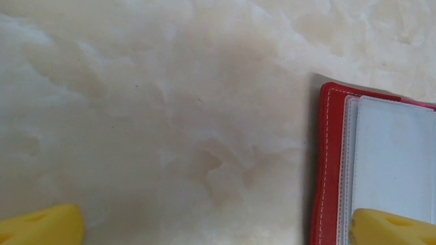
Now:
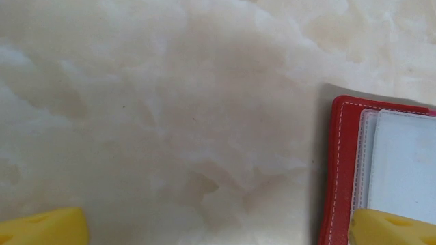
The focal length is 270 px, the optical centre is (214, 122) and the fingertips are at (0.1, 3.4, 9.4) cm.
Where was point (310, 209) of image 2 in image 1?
[303, 186]
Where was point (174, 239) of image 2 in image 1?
[181, 212]
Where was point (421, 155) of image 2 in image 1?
[397, 137]
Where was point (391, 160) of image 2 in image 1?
[372, 141]
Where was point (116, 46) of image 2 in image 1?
[130, 31]
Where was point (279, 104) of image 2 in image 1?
[275, 89]
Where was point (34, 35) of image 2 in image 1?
[55, 17]
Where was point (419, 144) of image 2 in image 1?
[395, 127]
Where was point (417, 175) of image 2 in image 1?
[394, 154]
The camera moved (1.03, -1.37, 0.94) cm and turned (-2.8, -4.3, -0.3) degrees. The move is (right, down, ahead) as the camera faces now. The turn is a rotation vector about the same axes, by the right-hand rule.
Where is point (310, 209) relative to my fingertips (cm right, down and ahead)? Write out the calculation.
Match in image 1: (303, 186)
Lens distortion: small
Without the rotation = (303, 186) rotated by (2.8, 4.3, 0.3) degrees = (325, 174)
Parallax in y = 174 - 209 = -35 px
Pixels from centre = 174 - 122 = 52 px
Depth = (focal length * move down - pixels from centre * move ahead) / parallax = (270 * (-1.37) - 52 * 0.94) / (-35) = (-369.9 - 48.88) / (-35) = -418.78 / (-35) = 12.0 cm
Right of the camera = (x - centre x) * depth / focal length = (310 - 214) * 12.0 / 270 = 4.3 cm
Down from the camera = (y - centre y) * depth / focal length = (209 - 122) * 12.0 / 270 = 3.9 cm
From the fingertips = (right, down, depth) - fingertips = (4.3, 3.9, 12.0) - (0.1, 3.4, 9.4) = (4.2, 0.5, 2.6) cm
Between the fingers? no
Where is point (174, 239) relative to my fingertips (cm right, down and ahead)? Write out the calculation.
Match in image 1: (181, 212)
Lens distortion: small
Without the rotation = (181, 212) rotated by (2.8, 4.3, 0.3) degrees = (201, 197)
Parallax in y = 197 - 239 = -42 px
Pixels from centre = 197 - 122 = 75 px
Depth = (focal length * move down - pixels from centre * move ahead) / parallax = (270 * (-1.37) - 75 * 0.94) / (-42) = (-369.9 - 70.5) / (-42) = -440.4 / (-42) = 10.5 cm
Right of the camera = (x - centre x) * depth / focal length = (174 - 214) * 10.5 / 270 = -1.6 cm
Down from the camera = (y - centre y) * depth / focal length = (239 - 122) * 10.5 / 270 = 4.5 cm
From the fingertips = (right, down, depth) - fingertips = (-1.6, 4.5, 10.5) - (0.1, 3.4, 9.4) = (-1.7, 1.1, 1.1) cm
Between the fingers? maybe
